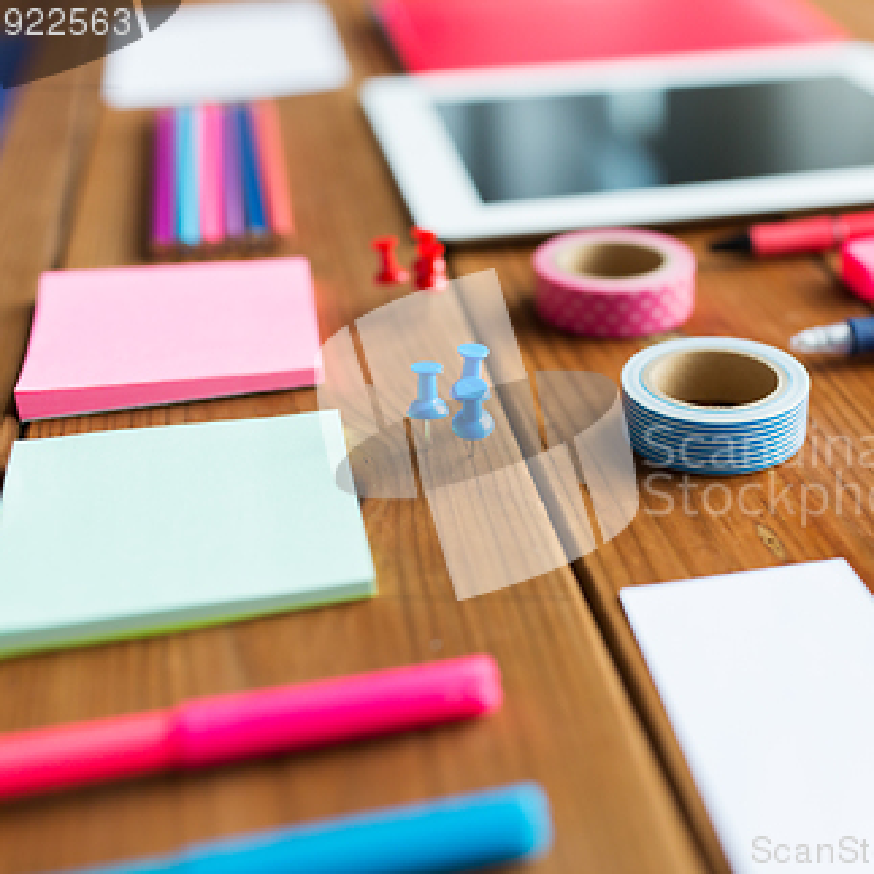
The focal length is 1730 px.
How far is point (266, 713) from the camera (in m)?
0.345
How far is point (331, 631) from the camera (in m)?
0.373
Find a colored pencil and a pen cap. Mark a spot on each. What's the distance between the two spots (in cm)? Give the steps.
Colored pencil: pixel (212, 177), depth ≈ 57.5 cm
Pen cap: pixel (336, 710), depth ≈ 34.7 cm
Gap in the image plane ≈ 16.3 cm
Depth gap = 57.5 − 34.7 = 22.8 cm
Distance = √(gap in the image plane² + depth gap²) = √(16.3² + 22.8²) = 28.0 cm
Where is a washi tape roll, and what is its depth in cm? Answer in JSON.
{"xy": [715, 407], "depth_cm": 43.6}
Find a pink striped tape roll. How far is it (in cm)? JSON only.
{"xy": [615, 282], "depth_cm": 47.5}
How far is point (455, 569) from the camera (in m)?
0.390
